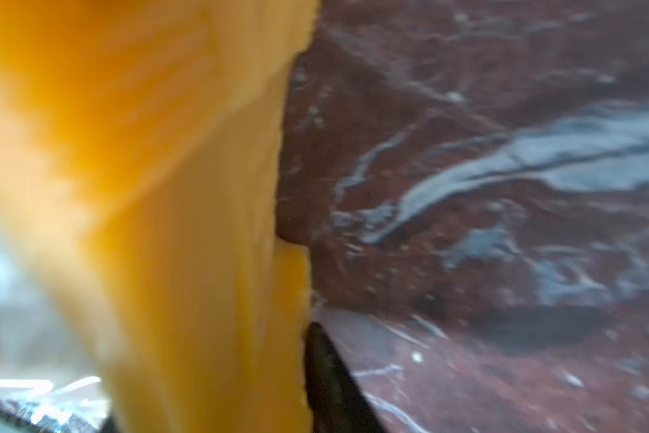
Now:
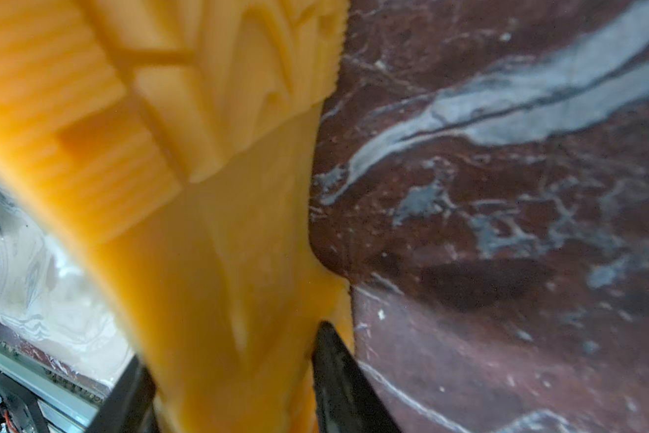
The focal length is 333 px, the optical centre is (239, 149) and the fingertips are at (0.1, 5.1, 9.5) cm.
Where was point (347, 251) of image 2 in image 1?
[387, 291]
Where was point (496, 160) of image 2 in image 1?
[574, 207]
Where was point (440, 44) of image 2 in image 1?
[530, 80]
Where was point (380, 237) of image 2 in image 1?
[428, 279]
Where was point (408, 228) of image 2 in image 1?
[461, 271]
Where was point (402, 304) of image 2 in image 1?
[442, 347]
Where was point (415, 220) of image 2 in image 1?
[471, 263]
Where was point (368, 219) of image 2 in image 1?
[416, 260]
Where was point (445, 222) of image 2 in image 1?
[504, 266]
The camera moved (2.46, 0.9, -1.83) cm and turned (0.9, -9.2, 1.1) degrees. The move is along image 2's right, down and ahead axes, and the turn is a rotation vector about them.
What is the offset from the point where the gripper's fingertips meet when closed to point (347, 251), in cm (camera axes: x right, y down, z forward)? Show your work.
Same point in image 1: (387, 291)
Lens distortion: small
With the camera's turn undone = (387, 291) rotated by (-0.9, 9.2, -1.1) degrees = (461, 307)
Disparity in x = 461 - 347 = 114 px
Pixels from centre = 461 - 239 = 222 px
Depth = (focal length × move right - pixels from centre × move ahead) / disparity = (333 × 2.46 - 222 × (-1.83)) / 114 = (819.18 - (-406.26)) / 114 = 1225.44 / 114 = 10.7 cm
Right of the camera ≈ 3.5 cm
Down from the camera ≈ 3.1 cm
From the fingertips = (right, down, depth) - fingertips = (3.5, 3.1, 10.7) - (0.1, 5.1, 9.5) = (3.4, -2.0, 1.2) cm
Between the fingers? no
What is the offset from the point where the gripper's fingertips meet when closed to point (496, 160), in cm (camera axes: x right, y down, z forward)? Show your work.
Same point in image 1: (574, 207)
Lens distortion: small
With the camera's turn undone = (574, 207) rotated by (-0.9, 9.2, -1.1) degrees = (707, 217)
Disparity in x = 707 - 496 = 211 px
Pixels from centre = 707 - 239 = 468 px
Depth = (focal length × move right - pixels from centre × move ahead) / disparity = (333 × 2.46 - 468 × (-1.83)) / 211 = (819.18 - (-856.44)) / 211 = 1675.62 / 211 = 7.9 cm
Right of the camera = (x - centre x) × depth / focal length = (496 - 239) × 7.9 / 333 = 6.1 cm
Down from the camera = (y - centre y) × depth / focal length = (160 - 149) × 7.9 / 333 = 0.3 cm
From the fingertips = (right, down, depth) - fingertips = (6.1, 0.3, 7.9) - (0.1, 5.1, 9.5) = (6.0, -4.8, -1.6) cm
Between the fingers? no
